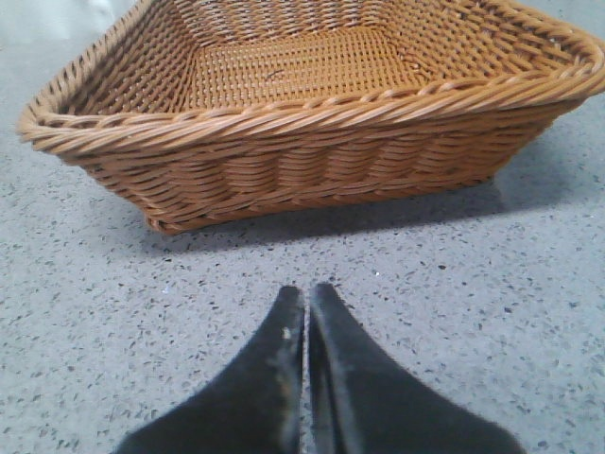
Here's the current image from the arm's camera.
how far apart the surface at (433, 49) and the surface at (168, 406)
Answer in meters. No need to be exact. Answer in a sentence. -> The surface at (433, 49) and the surface at (168, 406) sit about 0.28 m from each other.
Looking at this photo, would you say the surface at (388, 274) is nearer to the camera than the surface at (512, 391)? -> No.
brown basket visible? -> Yes.
